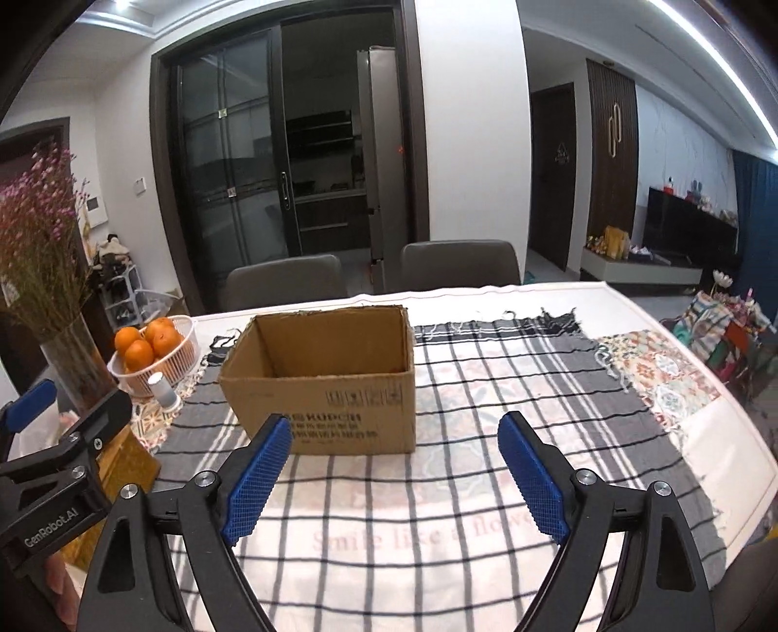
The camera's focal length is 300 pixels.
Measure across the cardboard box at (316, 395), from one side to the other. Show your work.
Real size ≈ 20.3 cm
Edge pixels: (314, 311), (319, 454)
Size in the image = √((319 - 314)² + (454 - 311)²) = 143 px
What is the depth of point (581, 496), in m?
0.063
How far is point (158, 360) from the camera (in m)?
0.492
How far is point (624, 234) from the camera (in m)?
1.967
